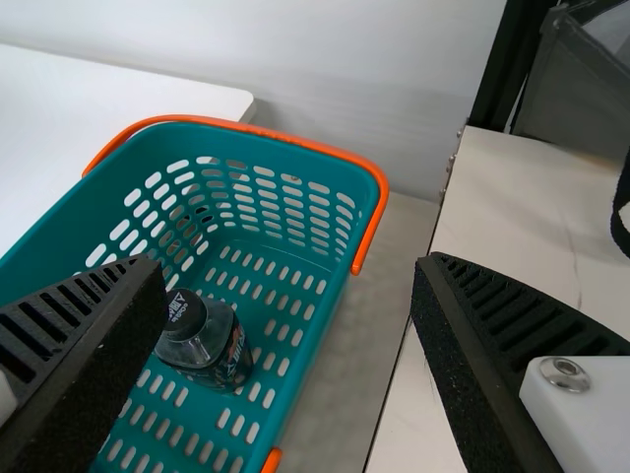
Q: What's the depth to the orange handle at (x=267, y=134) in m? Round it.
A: 0.39
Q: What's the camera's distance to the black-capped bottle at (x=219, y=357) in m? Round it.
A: 0.33
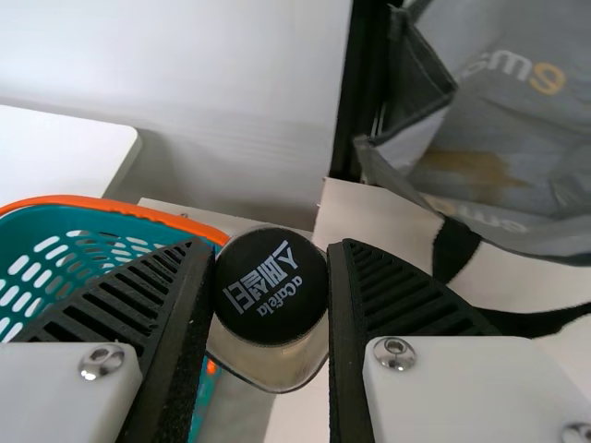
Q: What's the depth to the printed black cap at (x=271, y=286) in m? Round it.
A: 0.11
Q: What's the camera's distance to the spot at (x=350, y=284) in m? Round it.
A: 0.10
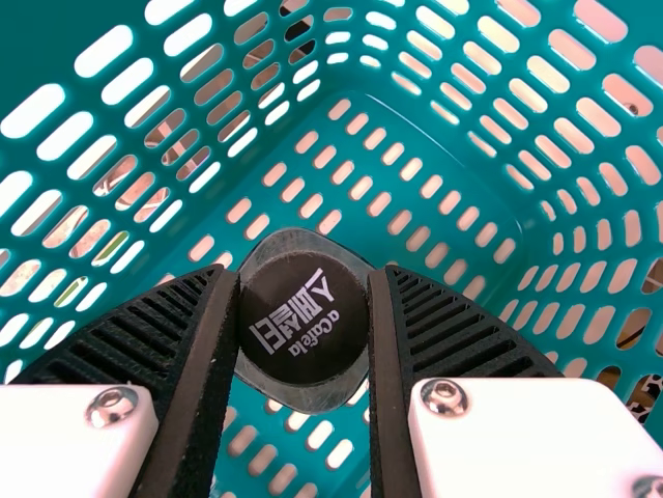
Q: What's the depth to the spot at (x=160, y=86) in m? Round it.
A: 0.18
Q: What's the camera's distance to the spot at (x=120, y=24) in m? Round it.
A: 0.15
